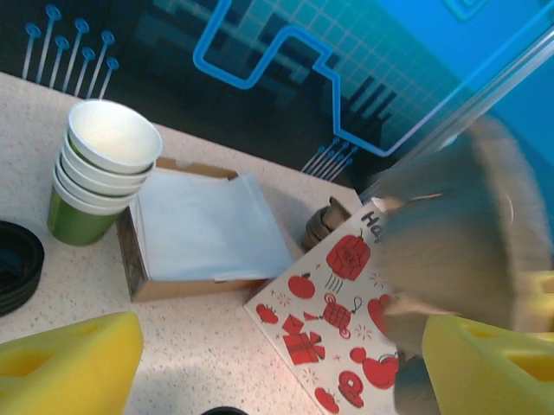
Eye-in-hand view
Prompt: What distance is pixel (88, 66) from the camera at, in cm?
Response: It's roughly 55.2 cm from the lens.

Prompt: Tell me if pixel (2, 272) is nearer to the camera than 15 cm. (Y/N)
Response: N

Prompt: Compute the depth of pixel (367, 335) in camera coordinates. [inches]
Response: Roughly 16.4 in from the viewpoint.

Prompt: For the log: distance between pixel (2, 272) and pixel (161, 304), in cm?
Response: About 17.6 cm, straight-line.

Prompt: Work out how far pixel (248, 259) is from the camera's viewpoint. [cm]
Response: That's 50.7 cm.

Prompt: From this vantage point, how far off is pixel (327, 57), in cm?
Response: The depth is 66.7 cm.

